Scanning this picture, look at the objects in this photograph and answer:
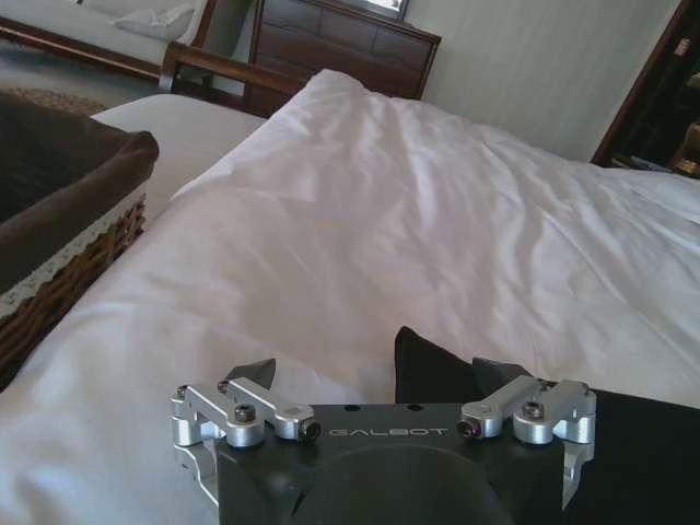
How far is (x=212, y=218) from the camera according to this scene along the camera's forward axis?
1.049ft

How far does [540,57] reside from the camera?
10.273 ft

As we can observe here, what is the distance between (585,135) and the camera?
3.364 meters

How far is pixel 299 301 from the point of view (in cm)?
28.3

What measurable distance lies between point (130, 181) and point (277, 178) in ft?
0.482

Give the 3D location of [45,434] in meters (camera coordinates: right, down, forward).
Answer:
(-0.110, 0.060, 0.154)

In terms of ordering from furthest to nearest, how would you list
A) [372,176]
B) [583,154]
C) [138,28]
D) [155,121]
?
[583,154]
[138,28]
[155,121]
[372,176]

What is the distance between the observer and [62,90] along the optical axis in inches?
97.02

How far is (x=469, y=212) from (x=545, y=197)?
29.6 centimetres

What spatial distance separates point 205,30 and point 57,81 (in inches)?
38.08

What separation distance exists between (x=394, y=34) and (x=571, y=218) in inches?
93.84

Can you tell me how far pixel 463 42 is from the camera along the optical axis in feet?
10.211

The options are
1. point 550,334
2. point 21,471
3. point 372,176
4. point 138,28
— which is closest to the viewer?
point 21,471

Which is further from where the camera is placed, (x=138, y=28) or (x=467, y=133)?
(x=138, y=28)

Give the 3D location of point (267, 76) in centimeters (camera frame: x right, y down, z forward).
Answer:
(-28.7, -65.7, 146.6)

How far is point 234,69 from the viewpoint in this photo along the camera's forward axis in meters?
1.448

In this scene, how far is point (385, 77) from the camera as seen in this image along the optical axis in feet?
9.141

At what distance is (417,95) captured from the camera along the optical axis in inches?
111.81

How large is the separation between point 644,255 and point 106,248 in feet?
2.353

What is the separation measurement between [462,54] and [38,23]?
105.84 inches

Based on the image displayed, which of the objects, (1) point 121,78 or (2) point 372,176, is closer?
(2) point 372,176

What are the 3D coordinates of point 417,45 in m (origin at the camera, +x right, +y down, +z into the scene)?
(0.411, -1.402, 2.698)

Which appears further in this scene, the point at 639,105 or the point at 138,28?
the point at 639,105
